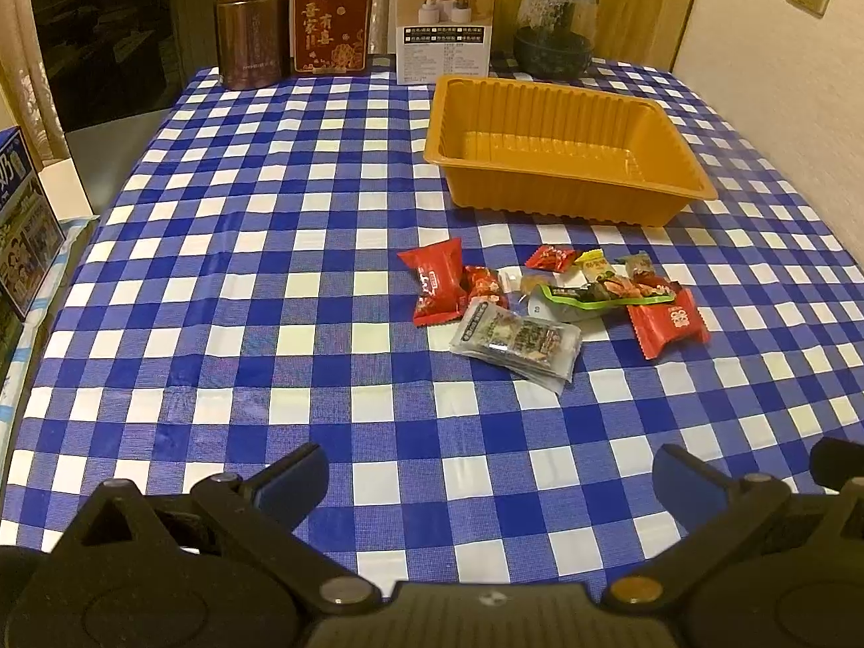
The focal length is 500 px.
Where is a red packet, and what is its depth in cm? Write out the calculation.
Location: (443, 301)
Opposite edges: (428, 245), (445, 321)
Span in pixels = sqrt((445 - 428)^2 + (321 - 245)^2) = 78 px
Physical span: about 6.0 cm
Distance = focal length * physical span / span in pixels = 500 * 6.0 / 78 = 38.5 cm
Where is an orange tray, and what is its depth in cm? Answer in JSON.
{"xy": [513, 145], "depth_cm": 55.3}
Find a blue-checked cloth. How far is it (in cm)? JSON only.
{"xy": [236, 316], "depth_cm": 34.2}
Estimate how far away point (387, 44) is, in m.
0.71
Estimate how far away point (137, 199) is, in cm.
41.2
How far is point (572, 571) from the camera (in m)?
0.25
